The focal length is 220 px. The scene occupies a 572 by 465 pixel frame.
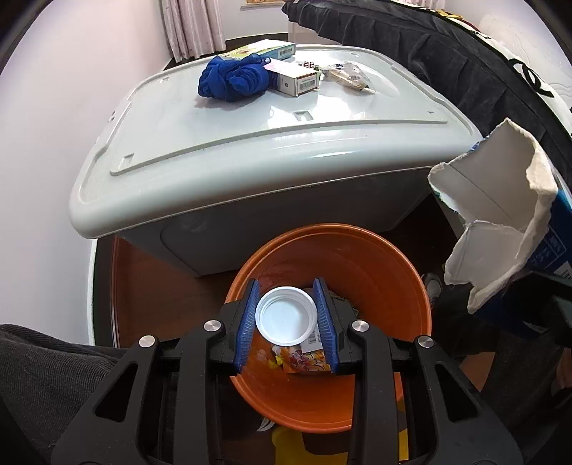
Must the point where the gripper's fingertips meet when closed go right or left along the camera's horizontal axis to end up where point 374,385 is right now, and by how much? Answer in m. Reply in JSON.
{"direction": "right", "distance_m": 0.026}

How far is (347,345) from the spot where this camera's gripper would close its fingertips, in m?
0.065

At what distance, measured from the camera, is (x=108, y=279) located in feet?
1.538

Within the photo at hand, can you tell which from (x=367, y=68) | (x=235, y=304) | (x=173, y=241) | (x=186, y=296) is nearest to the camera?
(x=235, y=304)

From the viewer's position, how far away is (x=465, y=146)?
0.732ft

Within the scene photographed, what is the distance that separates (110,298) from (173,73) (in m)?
0.615

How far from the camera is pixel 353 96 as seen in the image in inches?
10.60

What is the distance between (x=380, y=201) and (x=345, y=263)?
0.126m

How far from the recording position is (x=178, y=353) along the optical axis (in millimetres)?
64

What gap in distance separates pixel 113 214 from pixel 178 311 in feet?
1.255

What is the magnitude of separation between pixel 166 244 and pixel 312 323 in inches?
10.75

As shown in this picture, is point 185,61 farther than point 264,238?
Yes

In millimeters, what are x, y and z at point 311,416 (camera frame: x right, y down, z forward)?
(27, 206, 182)

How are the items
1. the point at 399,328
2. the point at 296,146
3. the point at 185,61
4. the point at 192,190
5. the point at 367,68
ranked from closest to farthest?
the point at 192,190 < the point at 296,146 < the point at 399,328 < the point at 367,68 < the point at 185,61

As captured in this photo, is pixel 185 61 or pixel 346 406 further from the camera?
pixel 185 61

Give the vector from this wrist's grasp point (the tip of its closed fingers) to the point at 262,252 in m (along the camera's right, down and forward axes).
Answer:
(-0.028, -0.013, 0.114)

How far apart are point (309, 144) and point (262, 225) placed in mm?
153

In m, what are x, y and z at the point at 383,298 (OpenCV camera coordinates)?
(0.143, 0.097, 0.294)

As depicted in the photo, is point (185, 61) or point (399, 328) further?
point (185, 61)

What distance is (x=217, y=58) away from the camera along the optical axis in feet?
0.798

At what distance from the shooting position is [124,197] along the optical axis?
17.5 cm

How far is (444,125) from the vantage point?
0.248 m

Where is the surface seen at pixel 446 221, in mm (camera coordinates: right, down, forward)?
(440, -30, 492)

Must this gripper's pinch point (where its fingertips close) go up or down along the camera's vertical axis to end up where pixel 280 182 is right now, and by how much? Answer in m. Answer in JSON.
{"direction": "up", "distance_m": 0.080}

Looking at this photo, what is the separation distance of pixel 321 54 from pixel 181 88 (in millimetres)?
317

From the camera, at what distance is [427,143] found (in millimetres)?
214

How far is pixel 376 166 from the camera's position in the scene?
0.676 ft
